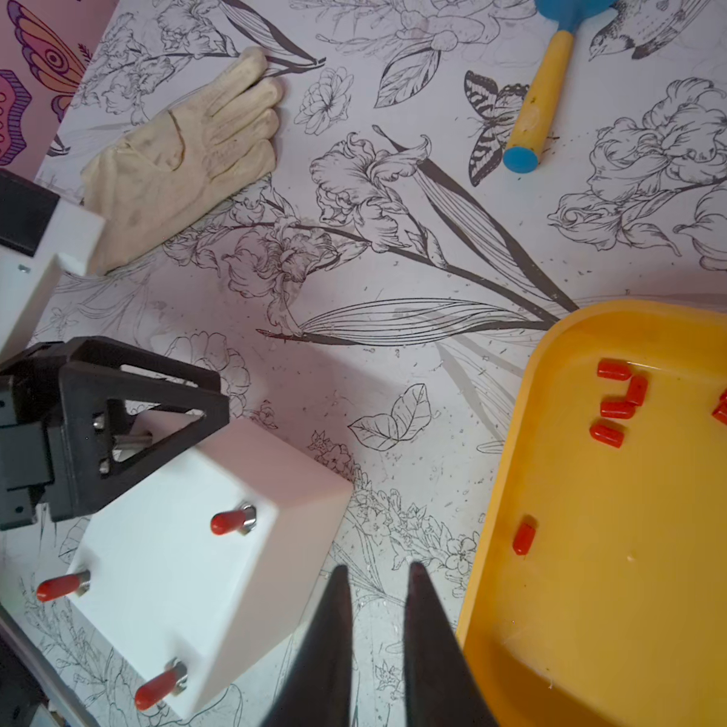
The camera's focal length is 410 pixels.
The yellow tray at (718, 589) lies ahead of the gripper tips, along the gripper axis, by 8.8 centimeters.
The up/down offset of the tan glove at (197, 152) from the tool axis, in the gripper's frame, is 7.4 centimeters up.
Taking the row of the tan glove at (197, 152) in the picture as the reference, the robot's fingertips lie below it.
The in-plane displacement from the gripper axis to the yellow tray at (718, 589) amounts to 19.0 centimeters right and 12.1 centimeters down.
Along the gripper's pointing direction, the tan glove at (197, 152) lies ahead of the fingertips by 38.8 centimeters.
